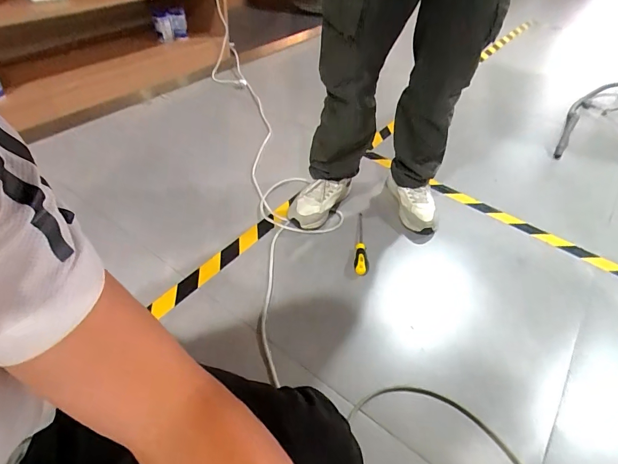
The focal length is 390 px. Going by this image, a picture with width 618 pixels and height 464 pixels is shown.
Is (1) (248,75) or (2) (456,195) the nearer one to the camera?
(2) (456,195)

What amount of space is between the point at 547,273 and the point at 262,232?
29.84 inches

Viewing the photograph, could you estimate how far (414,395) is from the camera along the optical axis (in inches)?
30.73

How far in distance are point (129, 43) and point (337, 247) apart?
1288 mm

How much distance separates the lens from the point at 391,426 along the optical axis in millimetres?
729

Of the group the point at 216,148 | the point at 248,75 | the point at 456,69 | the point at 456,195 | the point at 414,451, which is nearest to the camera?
the point at 414,451

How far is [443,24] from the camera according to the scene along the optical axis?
83.8 centimetres

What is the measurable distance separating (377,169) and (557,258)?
1.958 ft

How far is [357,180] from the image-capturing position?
1302mm

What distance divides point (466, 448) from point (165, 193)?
1.00m

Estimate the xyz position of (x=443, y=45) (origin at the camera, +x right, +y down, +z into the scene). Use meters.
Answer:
(0.306, -0.424, 0.881)

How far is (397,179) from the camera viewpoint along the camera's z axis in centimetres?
114.1

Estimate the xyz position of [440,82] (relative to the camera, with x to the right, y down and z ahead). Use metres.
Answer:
(0.321, -0.365, 0.942)

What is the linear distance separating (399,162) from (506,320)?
512 mm

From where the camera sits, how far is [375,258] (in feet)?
3.63

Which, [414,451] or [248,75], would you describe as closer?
[414,451]

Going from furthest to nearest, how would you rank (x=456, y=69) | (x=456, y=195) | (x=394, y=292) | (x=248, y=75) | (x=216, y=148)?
(x=248, y=75), (x=216, y=148), (x=456, y=195), (x=394, y=292), (x=456, y=69)

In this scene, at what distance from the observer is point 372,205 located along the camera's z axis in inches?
46.52

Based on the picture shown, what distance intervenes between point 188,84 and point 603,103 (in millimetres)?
1809

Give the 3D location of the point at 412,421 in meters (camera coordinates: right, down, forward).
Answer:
(0.198, 0.363, 0.740)

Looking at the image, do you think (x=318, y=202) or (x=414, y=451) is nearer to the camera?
(x=414, y=451)

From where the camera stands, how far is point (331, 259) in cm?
103.6

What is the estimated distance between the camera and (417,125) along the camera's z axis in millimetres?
1042
